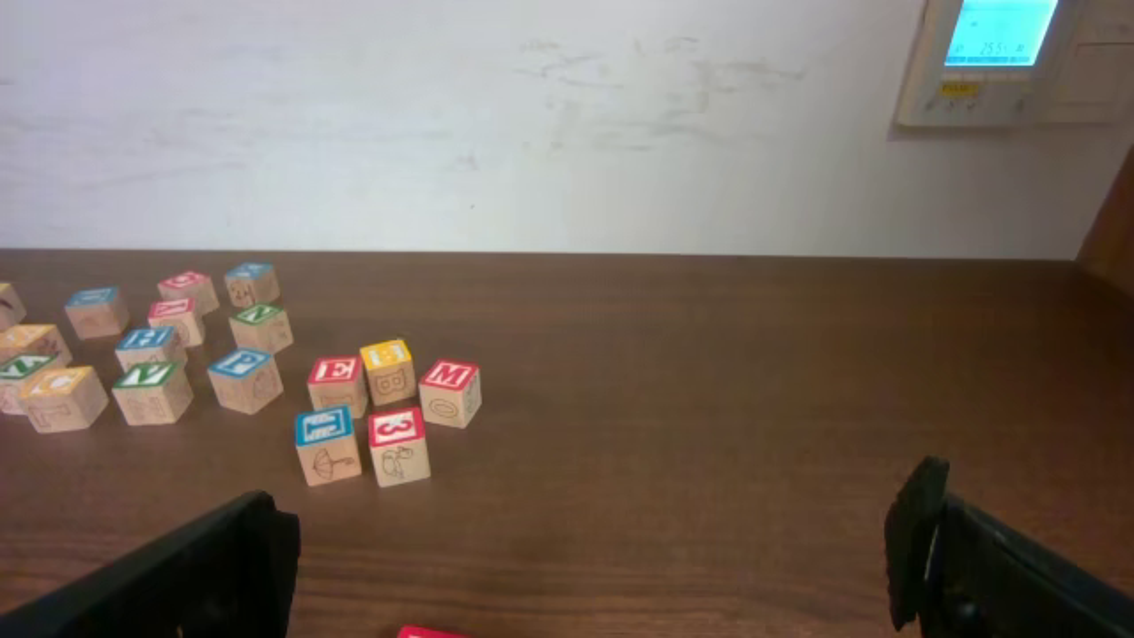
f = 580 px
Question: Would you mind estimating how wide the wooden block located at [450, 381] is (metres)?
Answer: 0.039m.

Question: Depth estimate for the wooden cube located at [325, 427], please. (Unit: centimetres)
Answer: 32.8cm.

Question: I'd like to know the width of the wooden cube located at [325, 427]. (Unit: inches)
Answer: 1.2in.

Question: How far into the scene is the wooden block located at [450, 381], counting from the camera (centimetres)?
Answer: 36.9cm.

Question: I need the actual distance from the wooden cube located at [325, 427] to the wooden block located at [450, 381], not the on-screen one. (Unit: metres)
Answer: 0.080m.

